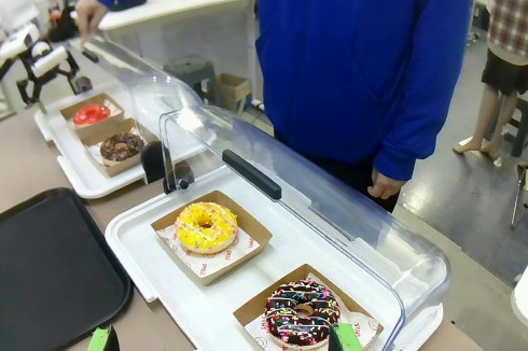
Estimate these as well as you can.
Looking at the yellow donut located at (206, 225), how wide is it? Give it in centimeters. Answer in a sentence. A grasp on the yellow donut located at (206, 225) requires a jaw opening of about 9.2 cm.
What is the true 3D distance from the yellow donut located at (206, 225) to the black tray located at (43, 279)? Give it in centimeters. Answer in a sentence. A string stretched from the yellow donut located at (206, 225) to the black tray located at (43, 279) would measure 27.6 cm.
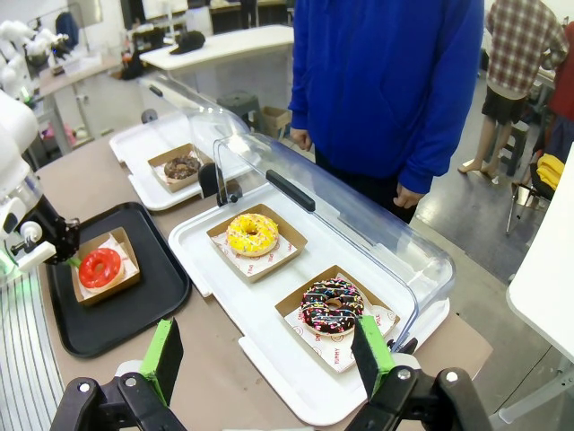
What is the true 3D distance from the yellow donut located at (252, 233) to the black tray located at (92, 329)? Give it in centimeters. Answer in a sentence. A string stretched from the yellow donut located at (252, 233) to the black tray located at (92, 329) would measure 34.2 cm.
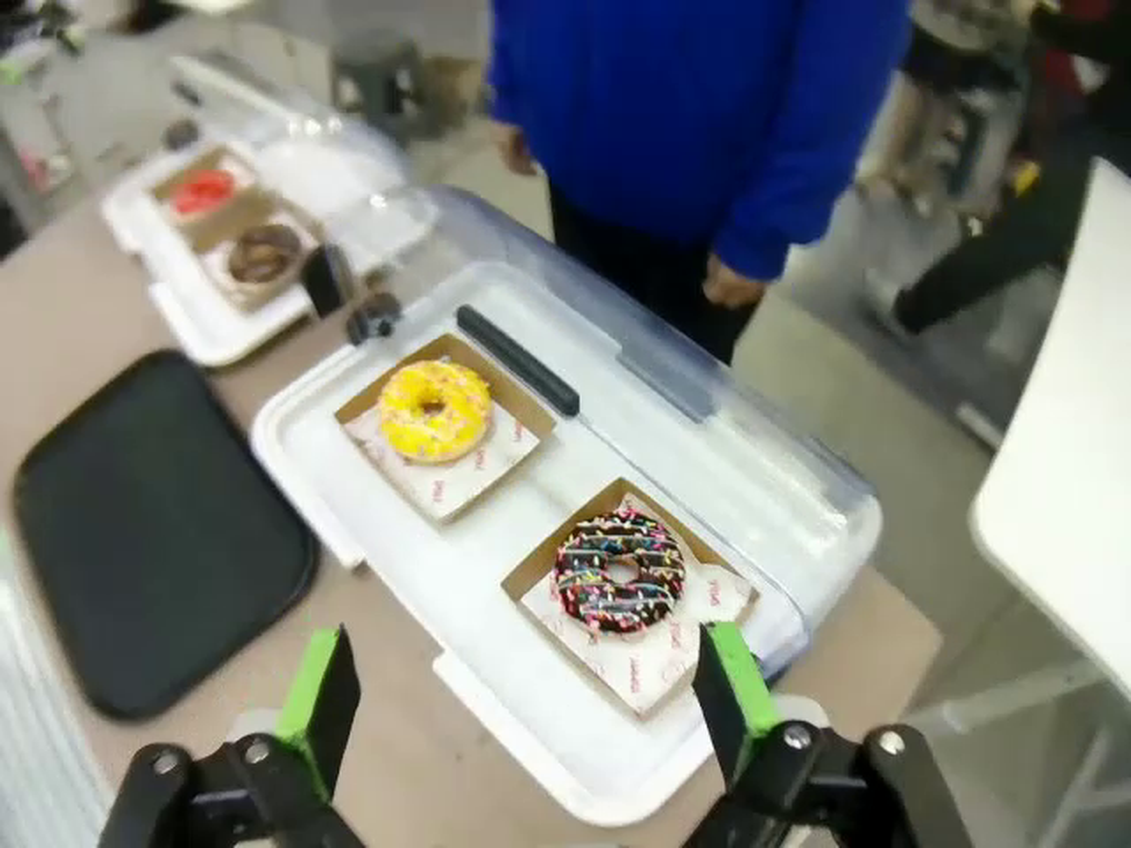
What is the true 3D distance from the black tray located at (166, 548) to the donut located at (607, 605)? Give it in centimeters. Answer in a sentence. A string stretched from the black tray located at (166, 548) to the donut located at (607, 605) would measure 38.1 cm.
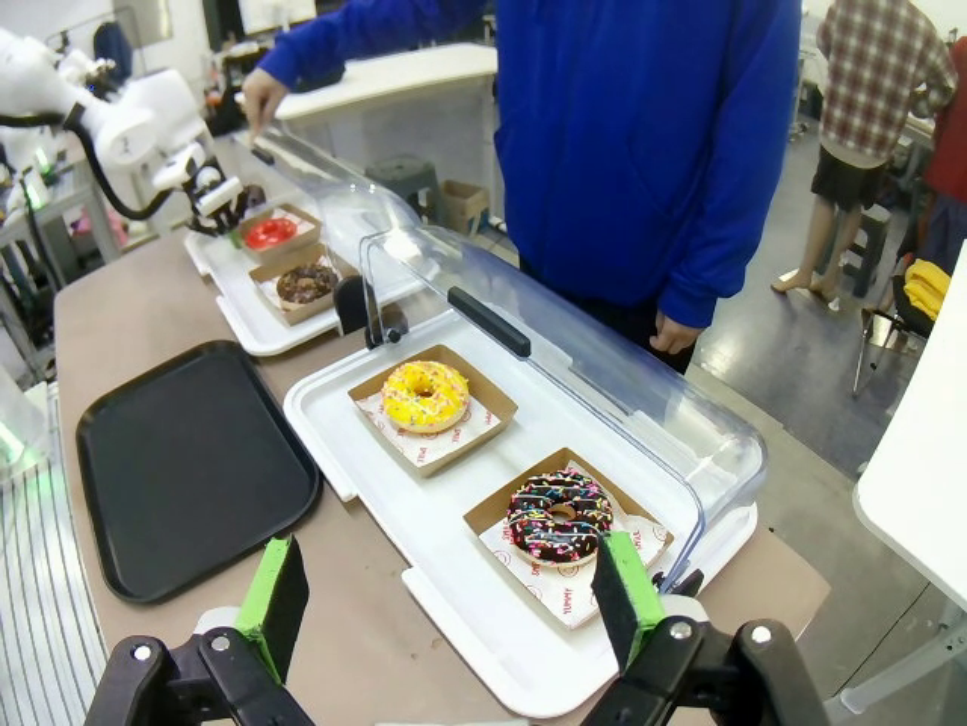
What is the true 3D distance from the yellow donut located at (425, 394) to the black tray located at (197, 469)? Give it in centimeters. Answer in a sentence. A string stretched from the yellow donut located at (425, 394) to the black tray located at (197, 469) would measure 27.6 cm.
